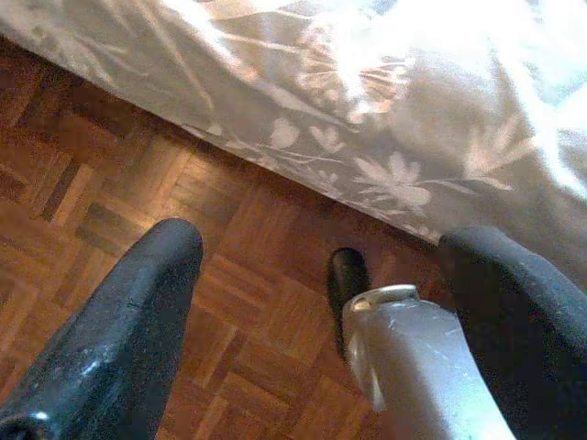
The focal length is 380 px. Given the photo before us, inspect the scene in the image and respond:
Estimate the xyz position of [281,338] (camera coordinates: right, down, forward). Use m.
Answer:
(-0.027, 0.219, 0.679)

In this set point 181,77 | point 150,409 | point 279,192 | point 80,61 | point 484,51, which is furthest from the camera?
point 279,192

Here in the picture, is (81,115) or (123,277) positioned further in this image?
(81,115)

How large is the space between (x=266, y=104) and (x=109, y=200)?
496mm

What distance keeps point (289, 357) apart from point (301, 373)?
0.118 ft

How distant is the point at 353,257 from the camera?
658 millimetres

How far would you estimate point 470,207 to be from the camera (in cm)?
31.2

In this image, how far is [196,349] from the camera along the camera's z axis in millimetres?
684

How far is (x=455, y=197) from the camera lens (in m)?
0.31

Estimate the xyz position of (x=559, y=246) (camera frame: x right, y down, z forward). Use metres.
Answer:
(0.214, 0.022, 0.300)

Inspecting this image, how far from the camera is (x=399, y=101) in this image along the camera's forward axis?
0.26 meters

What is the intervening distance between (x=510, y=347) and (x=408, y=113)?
21.9cm

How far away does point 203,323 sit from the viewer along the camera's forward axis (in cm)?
68.4

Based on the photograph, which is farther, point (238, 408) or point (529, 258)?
point (238, 408)

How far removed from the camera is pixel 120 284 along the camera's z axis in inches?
2.67

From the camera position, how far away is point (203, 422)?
2.235 ft

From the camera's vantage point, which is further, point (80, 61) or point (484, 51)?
point (80, 61)

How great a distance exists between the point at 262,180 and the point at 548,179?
0.48 meters

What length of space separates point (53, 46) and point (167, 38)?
19.3 cm

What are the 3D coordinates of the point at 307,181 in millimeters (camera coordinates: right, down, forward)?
(14, -43, 435)

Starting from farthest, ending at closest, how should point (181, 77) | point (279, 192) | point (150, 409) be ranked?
point (279, 192), point (181, 77), point (150, 409)

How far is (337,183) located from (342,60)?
15.2 centimetres

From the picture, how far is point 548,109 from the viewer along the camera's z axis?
24.3cm
